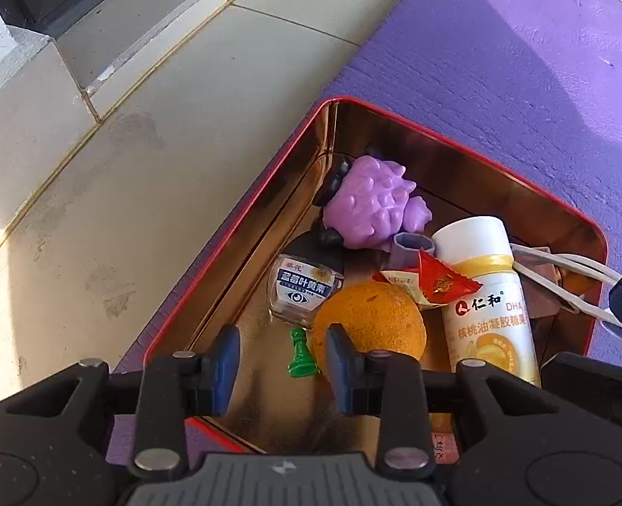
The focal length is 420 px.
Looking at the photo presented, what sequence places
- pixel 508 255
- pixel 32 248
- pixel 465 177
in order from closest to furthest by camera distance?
pixel 508 255 → pixel 465 177 → pixel 32 248

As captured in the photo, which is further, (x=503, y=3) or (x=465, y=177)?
(x=503, y=3)

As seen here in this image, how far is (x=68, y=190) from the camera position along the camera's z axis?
0.292m

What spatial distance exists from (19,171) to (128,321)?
147mm

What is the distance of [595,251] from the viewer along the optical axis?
0.648 feet

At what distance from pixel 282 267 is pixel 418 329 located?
79mm

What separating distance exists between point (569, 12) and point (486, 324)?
1.460 ft

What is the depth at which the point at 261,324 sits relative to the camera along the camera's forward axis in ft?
0.778

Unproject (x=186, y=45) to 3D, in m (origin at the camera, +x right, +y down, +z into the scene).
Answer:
(-0.117, -0.198, 0.358)

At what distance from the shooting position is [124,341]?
0.248 m

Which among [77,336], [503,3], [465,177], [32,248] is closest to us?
[465,177]

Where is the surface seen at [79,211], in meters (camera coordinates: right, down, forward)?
(-0.174, -0.030, 0.284)

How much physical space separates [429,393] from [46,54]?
0.304 metres

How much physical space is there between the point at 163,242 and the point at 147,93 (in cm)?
14.9

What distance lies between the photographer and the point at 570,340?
192 millimetres

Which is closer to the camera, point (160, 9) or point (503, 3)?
point (160, 9)

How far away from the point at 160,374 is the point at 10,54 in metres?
0.272

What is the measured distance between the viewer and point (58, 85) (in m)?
0.256

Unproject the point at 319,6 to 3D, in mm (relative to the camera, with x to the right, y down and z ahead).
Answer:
(12, -253, 385)

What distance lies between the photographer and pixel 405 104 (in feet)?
1.003

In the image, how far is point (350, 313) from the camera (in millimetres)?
185

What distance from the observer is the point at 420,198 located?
0.730 ft

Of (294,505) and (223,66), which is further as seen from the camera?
(223,66)
